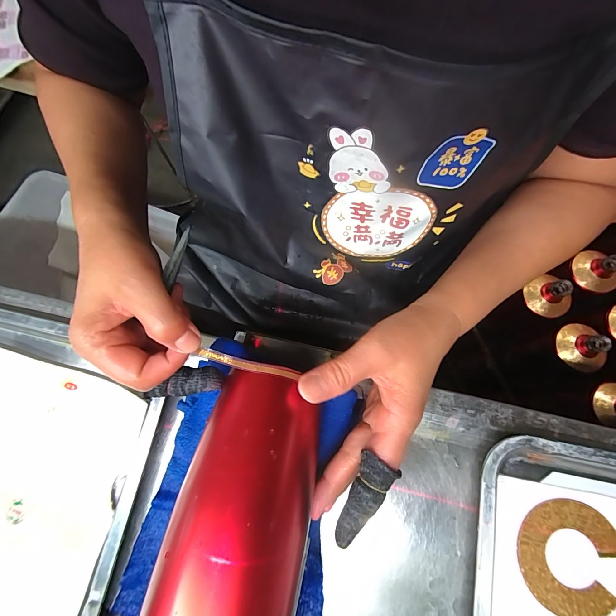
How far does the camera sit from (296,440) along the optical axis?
207 mm

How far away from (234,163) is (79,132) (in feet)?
0.54

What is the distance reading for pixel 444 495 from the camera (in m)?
0.27

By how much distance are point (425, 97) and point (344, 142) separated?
49 millimetres

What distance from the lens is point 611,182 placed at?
0.868 ft

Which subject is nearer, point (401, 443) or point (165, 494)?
point (401, 443)

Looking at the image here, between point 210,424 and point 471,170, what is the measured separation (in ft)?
0.79

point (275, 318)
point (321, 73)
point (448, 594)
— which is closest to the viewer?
point (321, 73)

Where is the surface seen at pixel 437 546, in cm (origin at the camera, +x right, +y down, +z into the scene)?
(10.9, 20.1, 26.5)

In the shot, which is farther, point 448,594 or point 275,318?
point 275,318

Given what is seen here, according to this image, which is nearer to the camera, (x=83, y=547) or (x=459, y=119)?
(x=459, y=119)

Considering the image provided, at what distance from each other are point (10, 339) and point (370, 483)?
37.9 centimetres

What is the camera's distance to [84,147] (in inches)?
10.11

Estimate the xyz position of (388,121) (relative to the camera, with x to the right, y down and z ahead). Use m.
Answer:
(0.043, -0.101, 0.171)

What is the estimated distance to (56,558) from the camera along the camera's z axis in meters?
0.38

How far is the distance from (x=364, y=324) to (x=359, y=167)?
0.19 m

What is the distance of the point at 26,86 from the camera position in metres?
0.73

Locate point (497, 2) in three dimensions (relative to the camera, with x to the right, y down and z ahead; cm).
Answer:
(8.8, -14.2, 14.7)

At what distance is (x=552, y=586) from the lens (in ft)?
0.82

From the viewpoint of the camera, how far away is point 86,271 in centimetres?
20.1

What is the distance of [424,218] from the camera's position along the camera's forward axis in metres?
0.24

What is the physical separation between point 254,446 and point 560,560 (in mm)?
268

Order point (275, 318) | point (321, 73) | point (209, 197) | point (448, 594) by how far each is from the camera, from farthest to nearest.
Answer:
1. point (275, 318)
2. point (448, 594)
3. point (209, 197)
4. point (321, 73)
